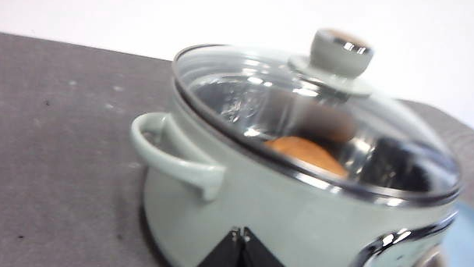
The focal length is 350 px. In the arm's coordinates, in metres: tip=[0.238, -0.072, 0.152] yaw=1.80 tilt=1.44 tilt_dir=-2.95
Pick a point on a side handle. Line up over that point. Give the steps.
Side handle: pixel (176, 154)
Where the gripper would land: below the image
Error right in the image ≈ -0.036 m
Error up in the image ≈ 0.099 m
Image right, in the arm's axes = (cos(yaw), sin(yaw)) = (cos(1.80), sin(1.80)) = (-0.227, 0.974)
Image up, in the arm's axes = (-sin(yaw), cos(yaw)) = (-0.974, -0.227)
Move = error right × image right + error up × image up = -0.036 × (-0.227, 0.974) + 0.099 × (-0.974, -0.227) = (-0.088, -0.058) m
Goal = tip + move = (0.238, -0.072) + (-0.088, -0.058) = (0.150, -0.130) m
Length of the move = √((-0.088)² + (-0.058)²) = 0.105 m
Lined up already (within 0.02 m)? 0.105 ≥ 0.02, so no
